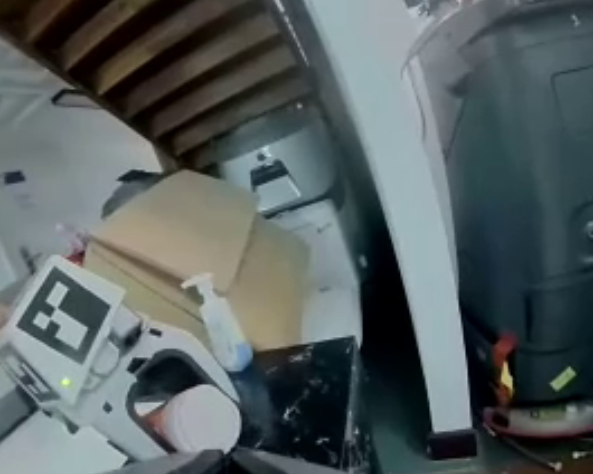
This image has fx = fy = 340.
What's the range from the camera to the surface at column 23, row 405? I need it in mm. 603 millimetres
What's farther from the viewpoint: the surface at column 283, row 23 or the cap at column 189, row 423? the surface at column 283, row 23
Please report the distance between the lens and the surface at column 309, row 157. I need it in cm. 149.9 centimetres
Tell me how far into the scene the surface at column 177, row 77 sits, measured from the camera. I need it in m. 2.001 metres
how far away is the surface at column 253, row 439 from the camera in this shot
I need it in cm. 36.0 centimetres
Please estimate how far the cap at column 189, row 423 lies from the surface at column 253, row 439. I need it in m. 0.165 metres
